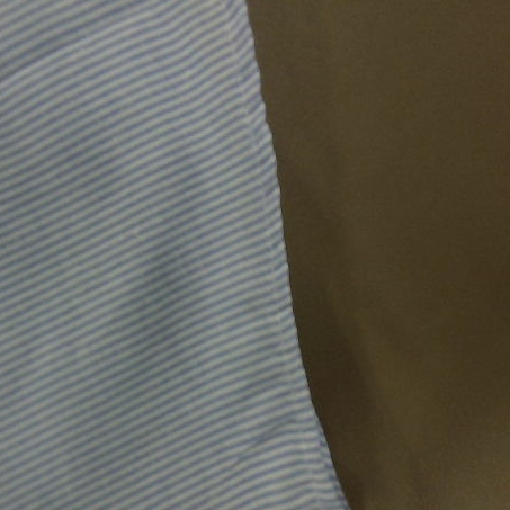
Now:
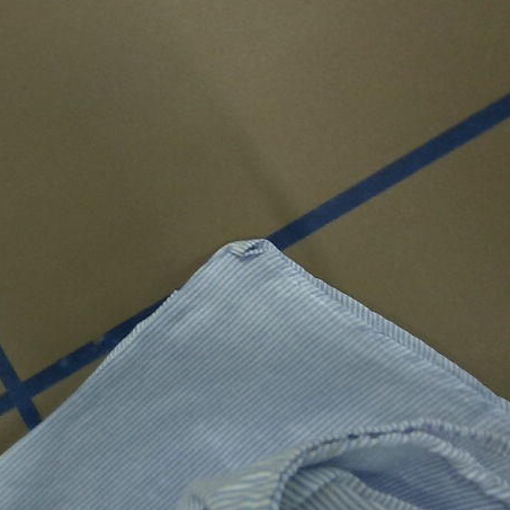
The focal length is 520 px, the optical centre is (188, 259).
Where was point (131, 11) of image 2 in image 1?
out of view
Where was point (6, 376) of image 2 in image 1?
out of view
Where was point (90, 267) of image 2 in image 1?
out of view
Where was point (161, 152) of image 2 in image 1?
out of view
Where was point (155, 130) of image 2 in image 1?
out of view
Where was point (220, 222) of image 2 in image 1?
out of view
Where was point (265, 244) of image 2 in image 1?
out of view
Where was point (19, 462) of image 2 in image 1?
out of view
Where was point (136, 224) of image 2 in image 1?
out of view
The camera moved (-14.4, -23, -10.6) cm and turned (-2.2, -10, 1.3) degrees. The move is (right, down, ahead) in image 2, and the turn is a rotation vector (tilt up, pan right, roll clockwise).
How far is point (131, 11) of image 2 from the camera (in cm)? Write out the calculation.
In image 1: out of view, so can't triangulate
Estimated depth ~ 26.6 cm
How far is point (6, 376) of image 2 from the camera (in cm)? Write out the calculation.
In image 1: out of view, so can't triangulate
Estimated depth ~ 27.8 cm
